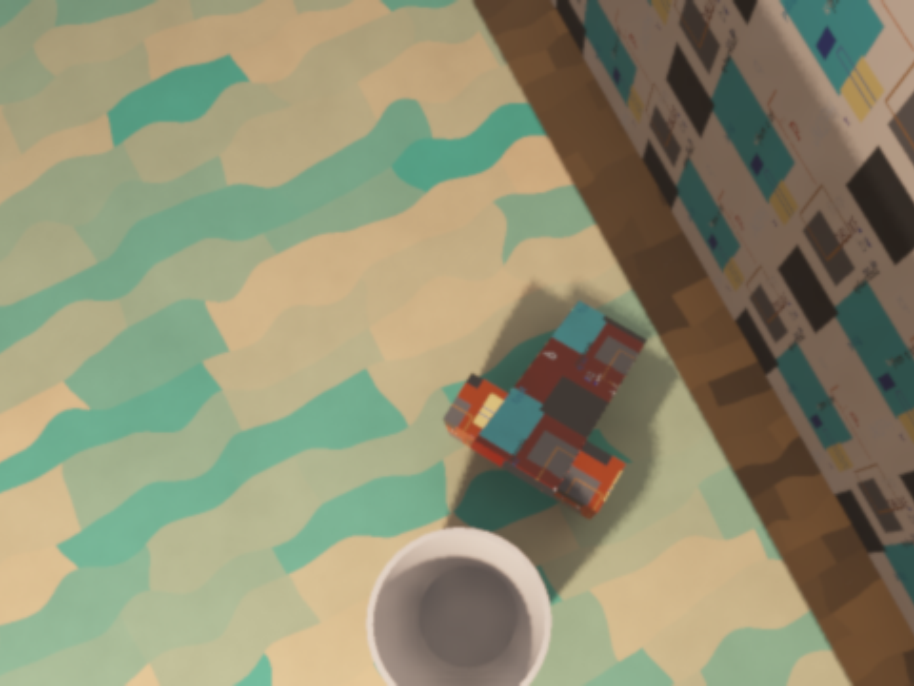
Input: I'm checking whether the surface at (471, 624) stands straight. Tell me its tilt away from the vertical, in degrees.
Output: around 90 deg
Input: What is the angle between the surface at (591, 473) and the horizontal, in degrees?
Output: around 0 deg
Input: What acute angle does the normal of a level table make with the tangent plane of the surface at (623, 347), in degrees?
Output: around 50 deg
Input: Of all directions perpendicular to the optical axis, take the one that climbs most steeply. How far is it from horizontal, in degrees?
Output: around 13 deg
